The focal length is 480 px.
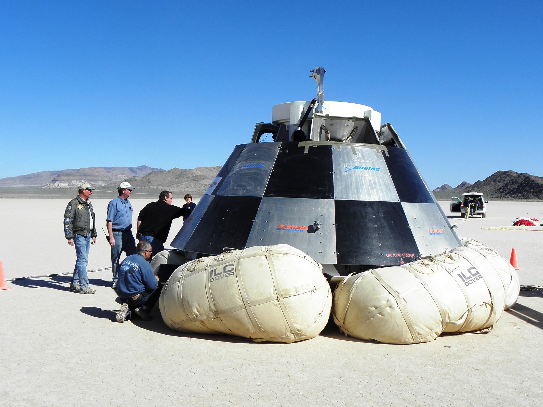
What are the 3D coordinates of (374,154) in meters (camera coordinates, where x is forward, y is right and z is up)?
(6.69, 1.42, 0.68)

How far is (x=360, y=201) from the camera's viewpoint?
613 cm

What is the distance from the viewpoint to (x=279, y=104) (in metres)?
7.83

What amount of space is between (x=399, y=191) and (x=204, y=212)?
105 inches

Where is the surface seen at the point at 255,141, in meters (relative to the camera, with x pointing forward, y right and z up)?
(7.94, -0.26, 1.02)

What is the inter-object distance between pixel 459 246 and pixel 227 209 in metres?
3.12

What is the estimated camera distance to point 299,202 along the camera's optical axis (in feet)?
20.1

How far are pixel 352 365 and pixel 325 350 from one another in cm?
44

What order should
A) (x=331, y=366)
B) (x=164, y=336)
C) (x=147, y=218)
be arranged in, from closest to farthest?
(x=331, y=366) < (x=164, y=336) < (x=147, y=218)

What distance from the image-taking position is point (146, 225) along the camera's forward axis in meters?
7.49

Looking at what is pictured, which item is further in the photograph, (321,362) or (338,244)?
(338,244)

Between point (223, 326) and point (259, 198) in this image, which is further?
point (259, 198)

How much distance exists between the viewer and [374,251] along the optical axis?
570cm

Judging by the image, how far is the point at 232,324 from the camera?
489 cm

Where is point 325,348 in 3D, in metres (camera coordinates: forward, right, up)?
(4.96, 0.55, -1.48)

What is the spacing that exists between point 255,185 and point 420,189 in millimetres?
2324

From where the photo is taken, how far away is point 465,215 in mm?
31587

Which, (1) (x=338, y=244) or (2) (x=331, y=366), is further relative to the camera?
(1) (x=338, y=244)

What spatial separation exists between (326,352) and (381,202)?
2.20 m

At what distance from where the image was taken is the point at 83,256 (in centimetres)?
770

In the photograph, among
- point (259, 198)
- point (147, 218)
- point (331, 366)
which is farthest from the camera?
point (147, 218)

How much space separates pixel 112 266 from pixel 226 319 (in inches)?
157

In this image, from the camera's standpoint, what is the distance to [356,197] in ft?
20.2
